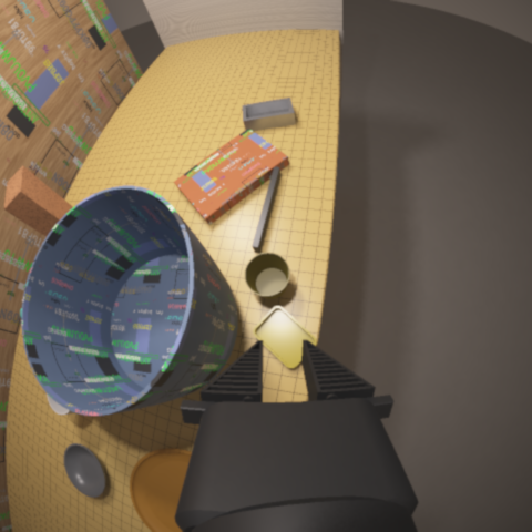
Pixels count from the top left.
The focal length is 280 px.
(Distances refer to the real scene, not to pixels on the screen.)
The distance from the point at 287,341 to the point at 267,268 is 3.7 inches.
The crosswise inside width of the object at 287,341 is 1.6 inches.
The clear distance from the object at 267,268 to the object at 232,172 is 4.0 inches.
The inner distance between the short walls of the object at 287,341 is 2.4 inches.
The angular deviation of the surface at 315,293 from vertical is 90 degrees.
